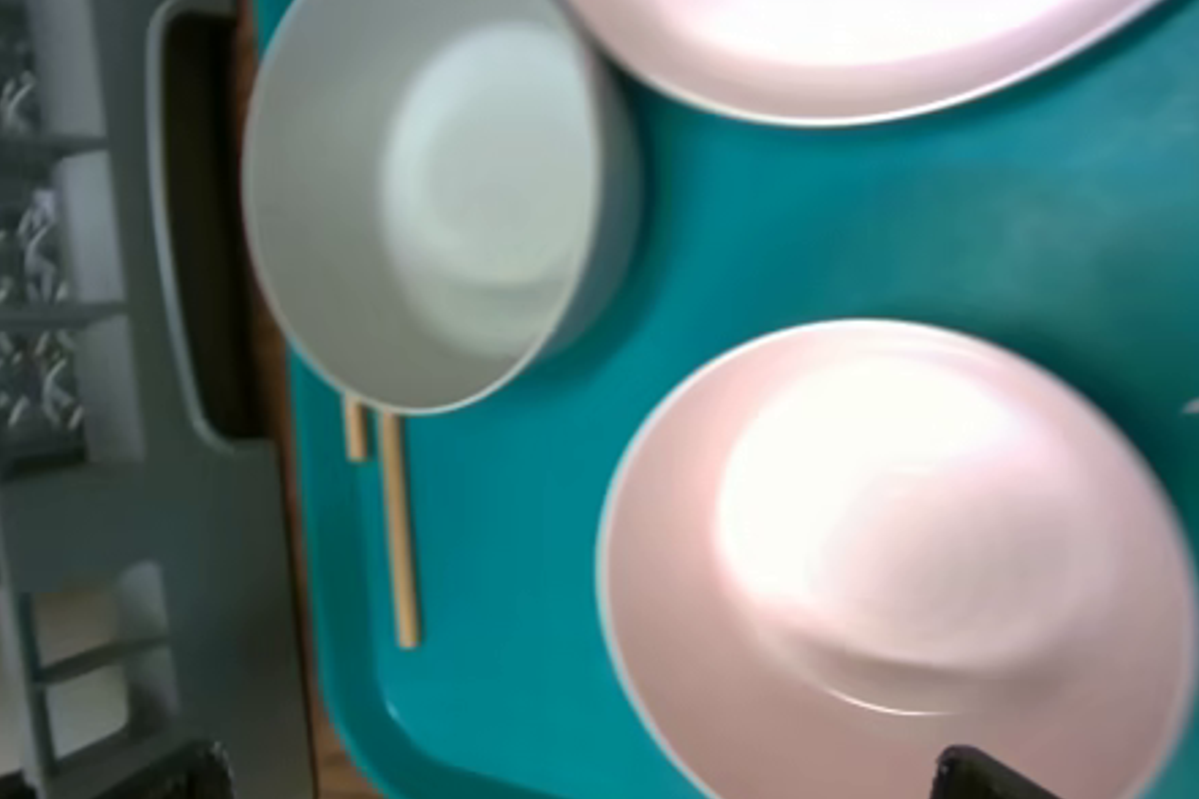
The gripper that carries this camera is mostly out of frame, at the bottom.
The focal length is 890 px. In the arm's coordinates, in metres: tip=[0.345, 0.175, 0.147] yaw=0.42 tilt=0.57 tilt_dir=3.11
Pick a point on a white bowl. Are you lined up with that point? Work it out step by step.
White bowl: at (441, 161)
Where the gripper would land: (873, 514)
Gap right in the image ~ -0.137 m
Gap up in the image ~ 0.094 m
Image right, in the arm's axes = (cos(yaw), sin(yaw)) = (cos(0.42), sin(0.42)) = (0.913, 0.408)
Image up, in the arm's axes = (-sin(yaw), cos(yaw)) = (-0.408, 0.913)
Move = gap right * image right + gap up * image up = -0.137 * (0.913, 0.408) + 0.094 * (-0.408, 0.913) = (-0.163, 0.030) m
Target = tip + move = (0.345, 0.175) + (-0.163, 0.030) = (0.182, 0.205) m
Length of the move = sqrt((-0.163)**2 + 0.030**2) = 0.166 m
Lined up (within 0.02 m)? 0.166 >= 0.02, so no
